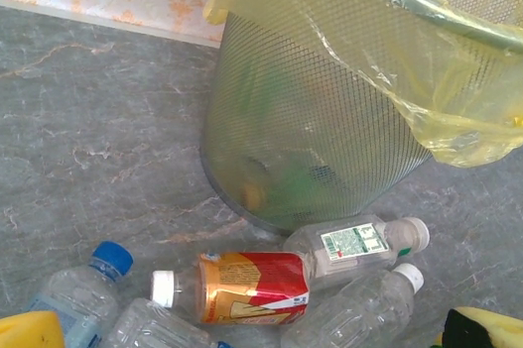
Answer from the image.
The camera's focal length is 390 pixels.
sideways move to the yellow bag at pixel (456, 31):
right: 9.9 cm
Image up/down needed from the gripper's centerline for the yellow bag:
up
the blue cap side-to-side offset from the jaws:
left: 11.5 cm
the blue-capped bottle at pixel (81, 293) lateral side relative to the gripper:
left
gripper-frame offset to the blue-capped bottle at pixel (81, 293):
left: 12.2 cm; down: 12.2 cm; forward: 14.8 cm
